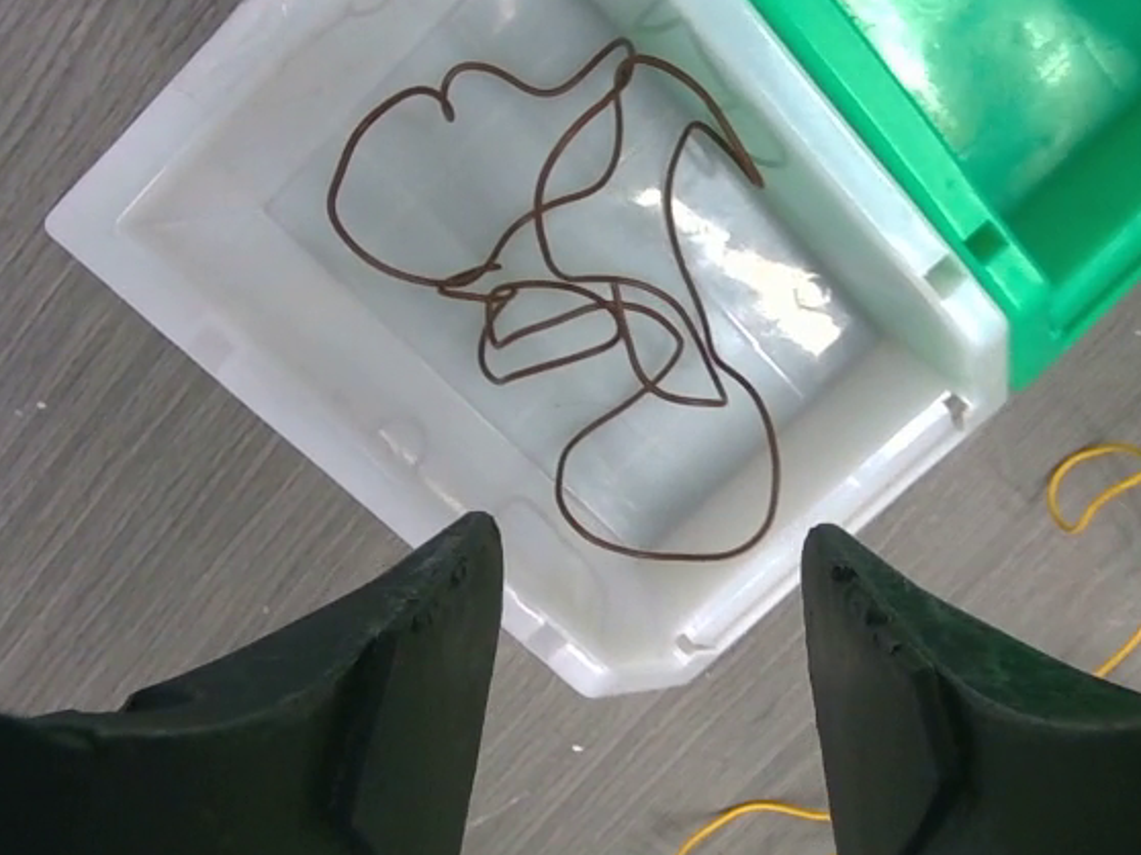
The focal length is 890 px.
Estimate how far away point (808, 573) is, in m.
0.130
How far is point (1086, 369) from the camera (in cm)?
26.9
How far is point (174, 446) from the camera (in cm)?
24.7
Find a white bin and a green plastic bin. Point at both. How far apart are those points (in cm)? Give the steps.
White bin: pixel (857, 322), depth ≈ 25.3 cm
Green plastic bin: pixel (1074, 72), depth ≈ 24.0 cm
Difference in the image plane ≈ 8.8 cm
Depth difference = 25.3 − 24.0 = 1.3 cm
Straight-line distance = √(difference in the image plane² + depth difference²) = √(8.8² + 1.3²) = 8.9 cm
